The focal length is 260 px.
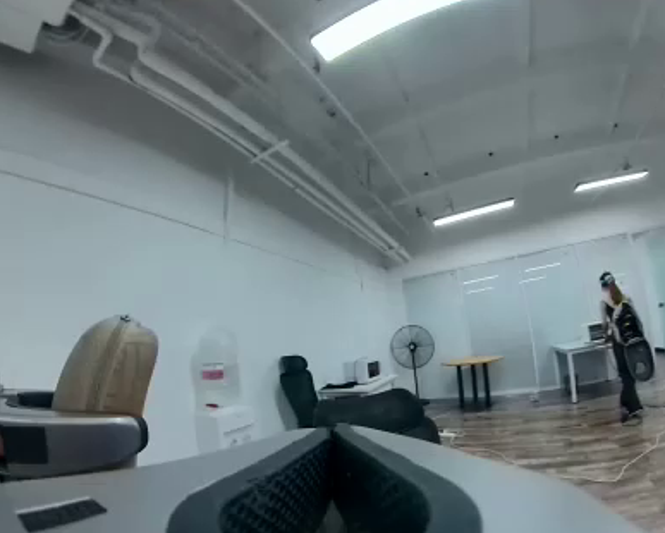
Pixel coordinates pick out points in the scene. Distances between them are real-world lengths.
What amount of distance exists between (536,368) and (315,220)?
164.61 inches

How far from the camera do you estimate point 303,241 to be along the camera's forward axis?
3086mm

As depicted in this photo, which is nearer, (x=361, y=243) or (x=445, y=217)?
(x=445, y=217)

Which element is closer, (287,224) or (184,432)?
(184,432)

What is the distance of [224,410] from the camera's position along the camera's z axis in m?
1.441

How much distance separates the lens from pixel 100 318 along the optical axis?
1189 mm

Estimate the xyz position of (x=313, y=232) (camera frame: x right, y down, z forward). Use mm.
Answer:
(-239, -427, 3336)

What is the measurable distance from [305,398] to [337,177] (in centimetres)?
289.7

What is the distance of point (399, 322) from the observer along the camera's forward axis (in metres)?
4.813

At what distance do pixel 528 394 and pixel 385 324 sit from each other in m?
2.712

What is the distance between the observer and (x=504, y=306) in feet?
13.099

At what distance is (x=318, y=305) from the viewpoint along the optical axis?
9.932 feet

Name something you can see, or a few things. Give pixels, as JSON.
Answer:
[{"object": "person", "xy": [622, 344]}]

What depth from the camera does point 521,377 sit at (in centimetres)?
353.8

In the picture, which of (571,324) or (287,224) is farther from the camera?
(571,324)

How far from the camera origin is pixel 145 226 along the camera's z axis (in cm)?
156.9

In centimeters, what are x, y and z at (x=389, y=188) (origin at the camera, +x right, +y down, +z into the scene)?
(96.7, -135.1, 443.0)

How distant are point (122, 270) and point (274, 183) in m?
1.917
